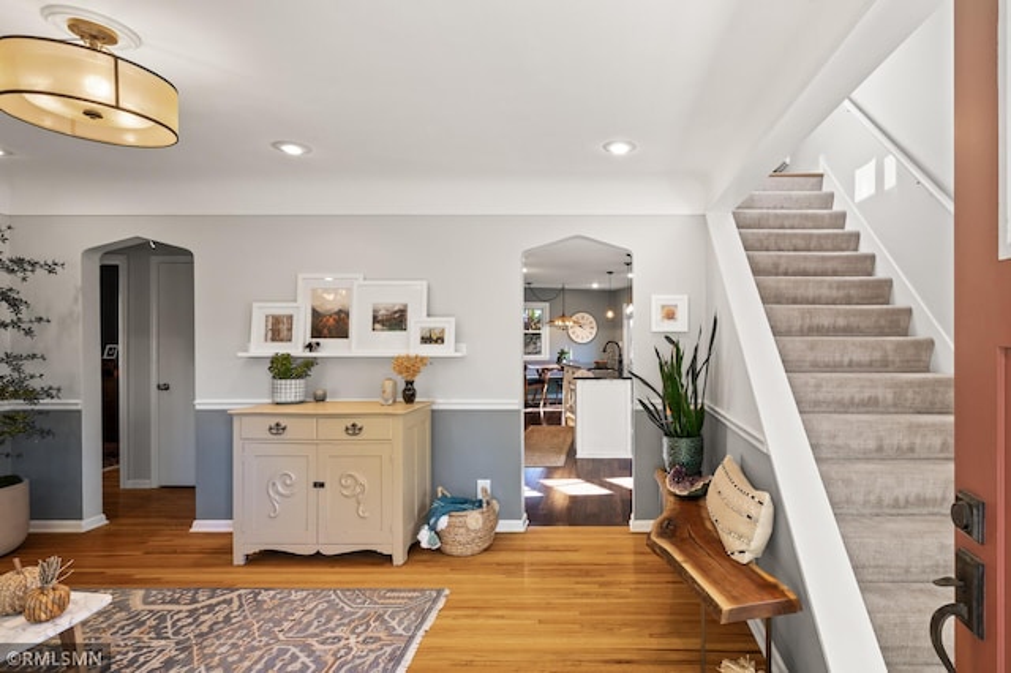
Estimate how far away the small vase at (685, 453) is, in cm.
308.8
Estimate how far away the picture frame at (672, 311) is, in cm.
360.5
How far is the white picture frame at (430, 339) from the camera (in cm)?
363.3
